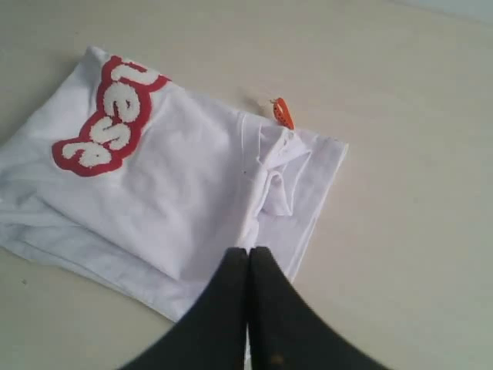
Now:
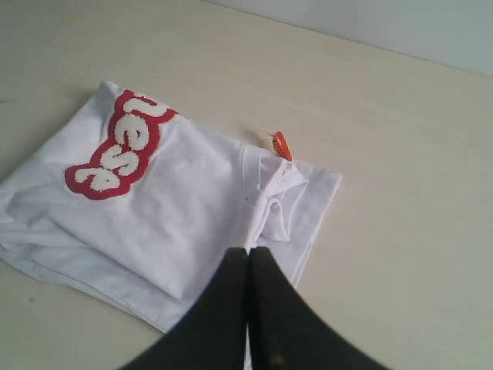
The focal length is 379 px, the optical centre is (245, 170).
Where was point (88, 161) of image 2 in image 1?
[76, 135]
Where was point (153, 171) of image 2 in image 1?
[146, 144]
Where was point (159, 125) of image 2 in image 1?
[151, 93]
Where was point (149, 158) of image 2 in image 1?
[141, 130]
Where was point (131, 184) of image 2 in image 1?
[123, 159]
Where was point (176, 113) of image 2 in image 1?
[168, 80]
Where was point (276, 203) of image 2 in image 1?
[278, 176]
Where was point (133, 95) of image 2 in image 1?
[121, 62]
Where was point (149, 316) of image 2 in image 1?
[146, 297]
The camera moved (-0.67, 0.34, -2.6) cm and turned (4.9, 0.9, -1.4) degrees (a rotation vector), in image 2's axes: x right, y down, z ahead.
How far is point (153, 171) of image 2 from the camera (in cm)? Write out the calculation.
Same point in image 1: (146, 144)
Lens distortion: small
Without the rotation = (146, 144) rotated by (-4.9, -0.9, 1.4) degrees = (140, 174)
Disparity in x = 140 - 153 = -13 px
Pixels from centre = 140 - 245 = -105 px
Depth = (focal length * move right - pixels from centre * move ahead) / disparity = (379 * (-0.67) - (-105) * (-2.6)) / (-13) = (-253.93 - 273) / (-13) = -526.93 / (-13) = 40.5 cm
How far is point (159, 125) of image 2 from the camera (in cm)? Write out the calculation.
Same point in image 1: (151, 93)
Lens distortion: small
Without the rotation = (151, 93) rotated by (-4.9, -0.9, 1.4) degrees = (147, 124)
Disparity in x = 147 - 159 = -12 px
Pixels from centre = 147 - 245 = -98 px
Depth = (focal length * move right - pixels from centre * move ahead) / disparity = (379 * (-0.67) - (-98) * (-2.6)) / (-12) = (-253.93 - 254.8) / (-12) = -508.73 / (-12) = 42.4 cm
